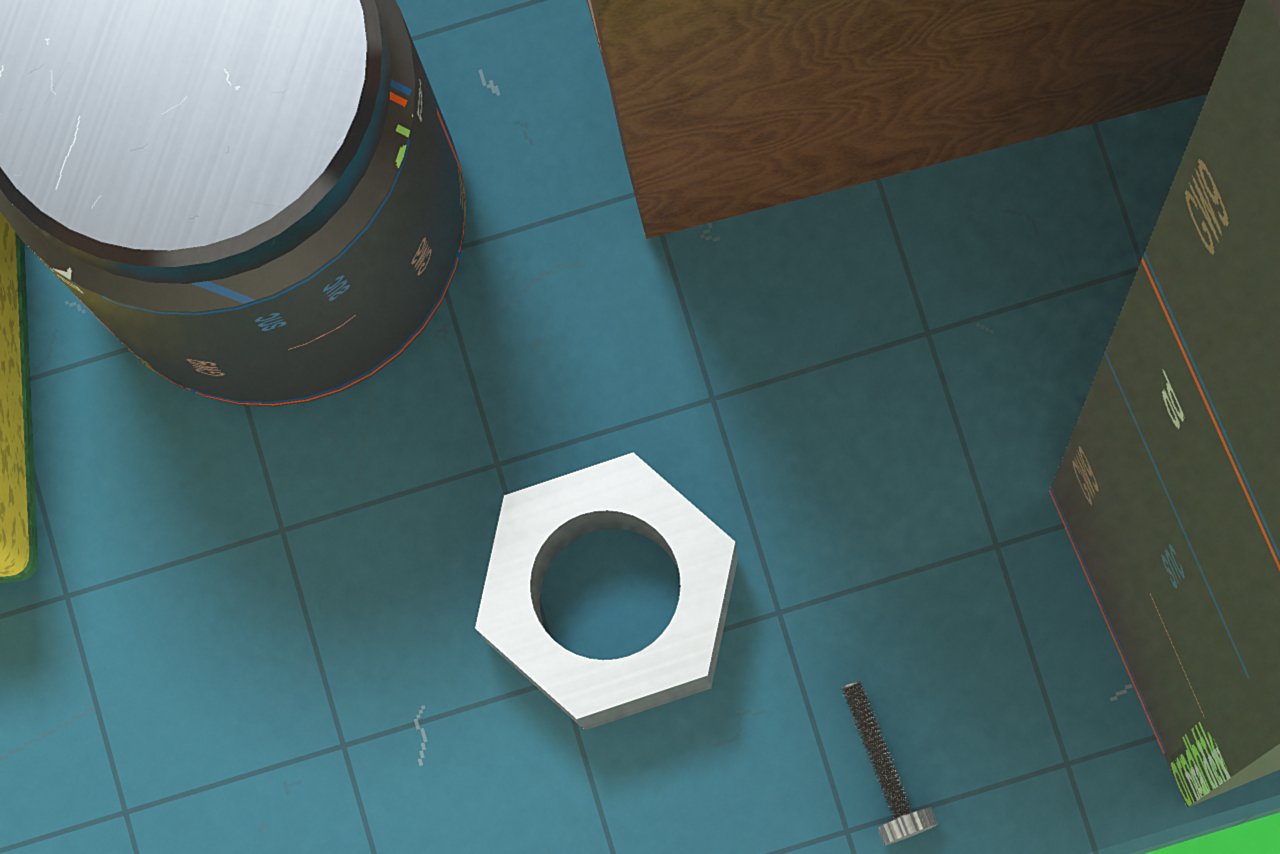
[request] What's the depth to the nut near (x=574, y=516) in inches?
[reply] 22.6
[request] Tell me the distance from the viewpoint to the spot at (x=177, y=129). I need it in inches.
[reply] 19.8
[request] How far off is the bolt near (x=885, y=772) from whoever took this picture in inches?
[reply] 22.7
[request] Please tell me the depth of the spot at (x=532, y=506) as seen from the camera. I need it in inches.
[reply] 22.6
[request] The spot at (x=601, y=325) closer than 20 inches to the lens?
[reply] no
